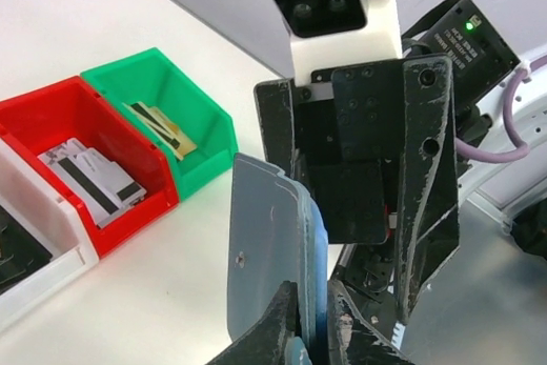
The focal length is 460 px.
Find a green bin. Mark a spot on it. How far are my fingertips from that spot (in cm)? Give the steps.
Where the fingertips would meet: pixel (312, 286), depth: about 14.9 cm
Green bin: pixel (142, 78), depth: about 60.0 cm
Ahead = object depth - fingertip depth = 60.0 - 14.9 = 45.1 cm
Right of the fingertips: about -23.1 cm
Down from the fingertips: about -21.9 cm
Total distance = sqrt(ahead^2 + right^2 + down^2) = sqrt(45.1^2 + (-23.1)^2 + (-21.9)^2) = 55.2 cm
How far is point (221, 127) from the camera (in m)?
0.608
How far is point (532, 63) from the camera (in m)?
0.393
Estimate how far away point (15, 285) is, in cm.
42.7
